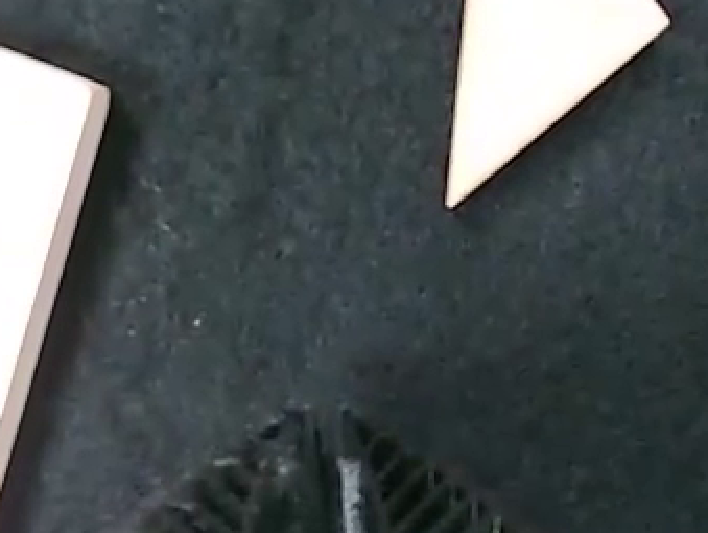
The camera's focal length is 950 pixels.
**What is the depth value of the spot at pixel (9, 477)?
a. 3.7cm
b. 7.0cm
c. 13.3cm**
c. 13.3cm

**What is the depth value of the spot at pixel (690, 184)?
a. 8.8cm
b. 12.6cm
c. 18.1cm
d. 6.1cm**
b. 12.6cm

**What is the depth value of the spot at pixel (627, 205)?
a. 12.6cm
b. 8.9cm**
a. 12.6cm

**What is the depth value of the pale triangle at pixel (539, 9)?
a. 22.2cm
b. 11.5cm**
b. 11.5cm

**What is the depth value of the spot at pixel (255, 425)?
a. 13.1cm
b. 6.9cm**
a. 13.1cm

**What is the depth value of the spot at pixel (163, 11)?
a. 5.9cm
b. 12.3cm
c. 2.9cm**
b. 12.3cm

